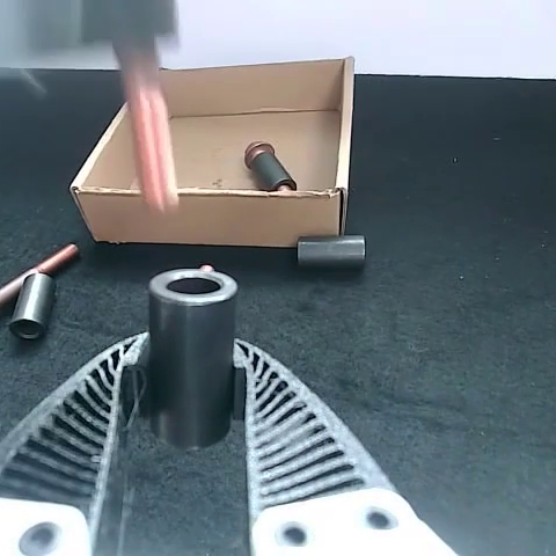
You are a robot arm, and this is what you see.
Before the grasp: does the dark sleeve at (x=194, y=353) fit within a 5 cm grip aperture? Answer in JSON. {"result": true}
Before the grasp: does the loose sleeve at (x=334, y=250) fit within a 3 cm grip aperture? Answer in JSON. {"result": true}
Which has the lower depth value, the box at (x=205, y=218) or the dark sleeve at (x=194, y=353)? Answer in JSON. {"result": "dark sleeve"}
